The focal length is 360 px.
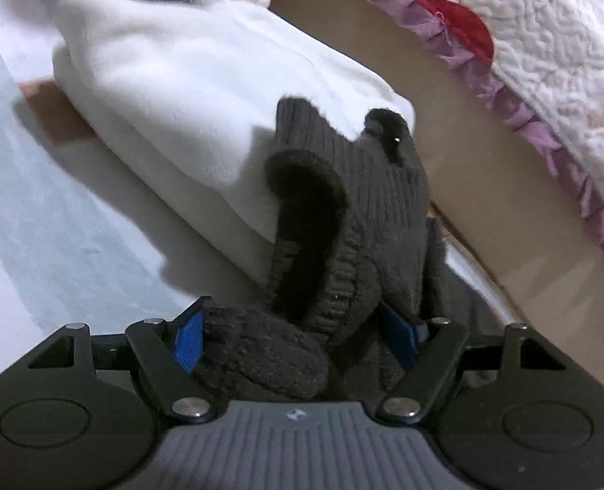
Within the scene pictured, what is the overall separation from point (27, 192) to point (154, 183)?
7.2 cm

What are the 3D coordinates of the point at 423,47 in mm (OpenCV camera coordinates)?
(177, -280, 437)

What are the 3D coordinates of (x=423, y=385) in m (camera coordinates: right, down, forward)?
(0.026, 0.030, 0.070)

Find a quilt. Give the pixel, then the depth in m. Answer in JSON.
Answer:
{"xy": [543, 32], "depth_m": 0.351}

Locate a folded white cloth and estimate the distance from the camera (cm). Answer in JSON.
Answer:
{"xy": [189, 91], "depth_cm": 14.6}

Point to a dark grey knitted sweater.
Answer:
(358, 216)

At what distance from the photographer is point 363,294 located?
0.135 m

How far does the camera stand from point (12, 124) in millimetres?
149

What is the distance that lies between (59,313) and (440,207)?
1.704 feet

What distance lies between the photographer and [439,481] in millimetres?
45

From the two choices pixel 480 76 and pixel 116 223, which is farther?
pixel 480 76

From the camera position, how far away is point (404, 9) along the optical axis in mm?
416

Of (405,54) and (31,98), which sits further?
(405,54)

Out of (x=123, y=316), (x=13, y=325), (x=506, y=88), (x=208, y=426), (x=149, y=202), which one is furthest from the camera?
(x=506, y=88)

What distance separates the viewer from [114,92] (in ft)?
0.452

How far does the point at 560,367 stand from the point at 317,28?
564mm

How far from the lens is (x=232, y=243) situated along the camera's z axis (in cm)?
18.6

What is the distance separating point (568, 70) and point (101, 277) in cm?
57.1

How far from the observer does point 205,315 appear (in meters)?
0.116

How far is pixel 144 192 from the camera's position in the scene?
0.192m
